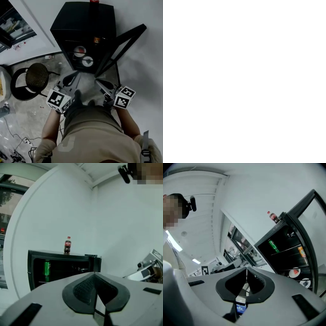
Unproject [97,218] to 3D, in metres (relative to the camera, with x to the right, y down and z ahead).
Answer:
(0.254, -0.442, 0.839)

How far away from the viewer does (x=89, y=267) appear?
342 mm

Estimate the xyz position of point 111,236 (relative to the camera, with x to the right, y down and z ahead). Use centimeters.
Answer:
(37.1, -11.2, 63.7)

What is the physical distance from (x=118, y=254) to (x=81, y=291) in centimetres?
62.1

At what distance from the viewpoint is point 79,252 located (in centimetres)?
79.4

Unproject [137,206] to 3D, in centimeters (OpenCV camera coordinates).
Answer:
(67.7, -50.4, 40.3)

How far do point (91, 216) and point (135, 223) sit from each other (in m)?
0.709

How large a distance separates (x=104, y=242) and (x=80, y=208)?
66.5 centimetres

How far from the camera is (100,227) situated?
773 millimetres

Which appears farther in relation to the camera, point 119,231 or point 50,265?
point 119,231

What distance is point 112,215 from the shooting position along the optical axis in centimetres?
65.2

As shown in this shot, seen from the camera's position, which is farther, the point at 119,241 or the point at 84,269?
the point at 119,241

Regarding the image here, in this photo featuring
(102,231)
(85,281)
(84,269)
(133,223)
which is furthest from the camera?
(102,231)

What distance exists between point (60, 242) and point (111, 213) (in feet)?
2.601

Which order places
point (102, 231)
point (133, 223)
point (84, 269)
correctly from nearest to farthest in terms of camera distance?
point (84, 269)
point (133, 223)
point (102, 231)

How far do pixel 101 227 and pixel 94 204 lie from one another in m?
0.569

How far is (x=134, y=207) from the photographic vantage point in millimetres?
436

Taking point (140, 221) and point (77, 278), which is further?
point (140, 221)

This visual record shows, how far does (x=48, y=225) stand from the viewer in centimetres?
57.5

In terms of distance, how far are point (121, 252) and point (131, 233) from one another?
24.7 centimetres

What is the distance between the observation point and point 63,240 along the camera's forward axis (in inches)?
26.35

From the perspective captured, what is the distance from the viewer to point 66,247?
0.524 meters

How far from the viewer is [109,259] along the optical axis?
59.9 cm
